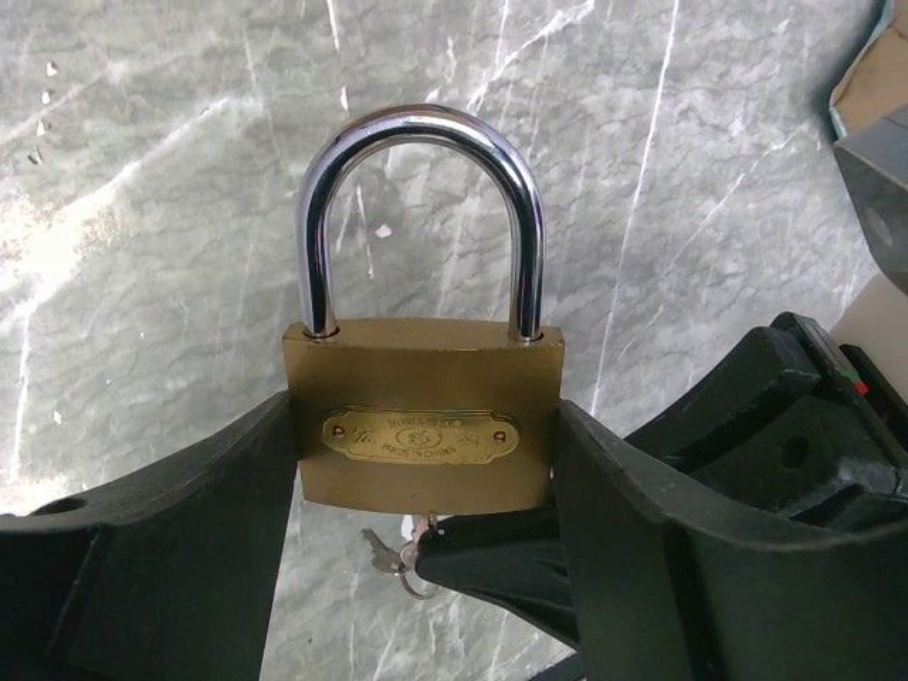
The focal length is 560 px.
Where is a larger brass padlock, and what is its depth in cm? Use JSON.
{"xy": [423, 414], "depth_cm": 13.4}
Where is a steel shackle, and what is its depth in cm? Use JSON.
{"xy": [430, 124], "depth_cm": 11.8}
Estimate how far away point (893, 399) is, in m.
0.127
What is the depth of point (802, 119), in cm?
37.2
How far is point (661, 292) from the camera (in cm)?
32.7
